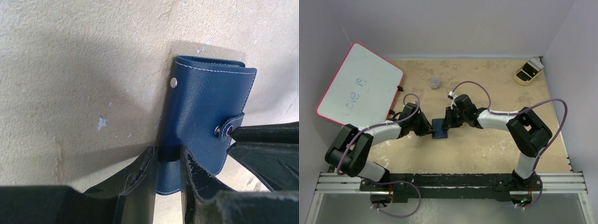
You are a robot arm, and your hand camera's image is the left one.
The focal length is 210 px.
The distance separating the navy card holder near (203, 99) from the fingertips is 44 millimetres.
